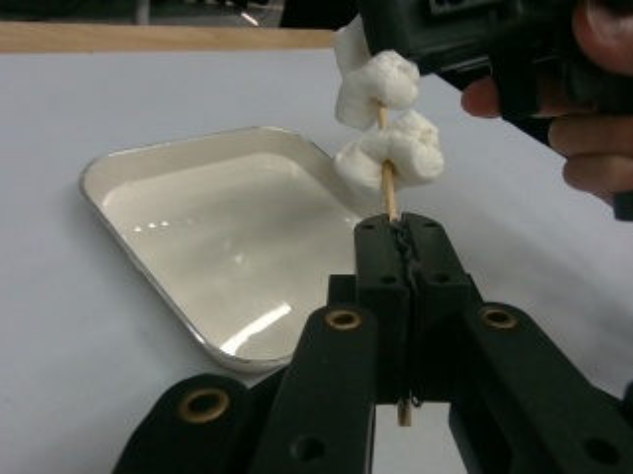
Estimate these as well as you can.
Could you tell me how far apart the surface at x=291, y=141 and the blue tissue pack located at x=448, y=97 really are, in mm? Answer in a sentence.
The camera can't see the blue tissue pack from here.
Between the surface at x=327, y=131 and the surface at x=186, y=190, which is further from where the shot was taken? Answer in a sentence.
Of the surface at x=186, y=190 and the surface at x=327, y=131, the one with the larger depth is the surface at x=327, y=131.
Need the farther of the surface at x=503, y=48 and the tray located at x=222, y=237 from the camera. Answer in a sentence.
Of the two, the surface at x=503, y=48 and the tray located at x=222, y=237, the farther is the tray located at x=222, y=237.
